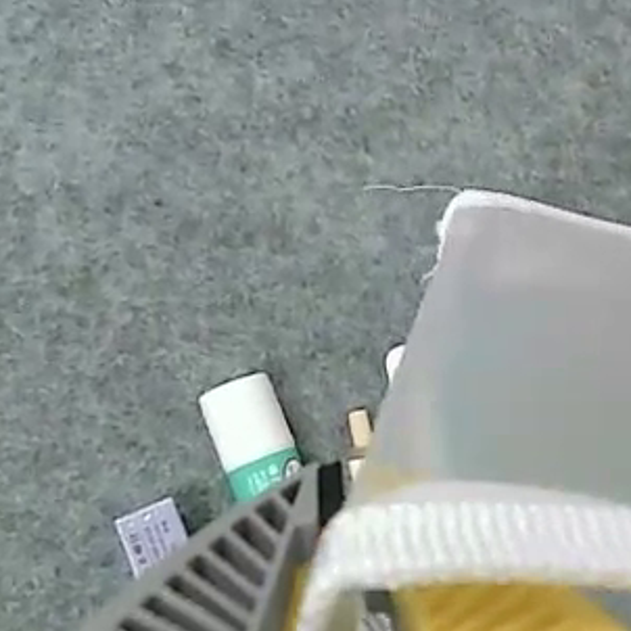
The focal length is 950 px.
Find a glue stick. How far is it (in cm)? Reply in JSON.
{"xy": [247, 435], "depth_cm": 24.3}
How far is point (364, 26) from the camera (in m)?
0.29
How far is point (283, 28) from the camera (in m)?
0.29
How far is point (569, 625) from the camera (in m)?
0.10
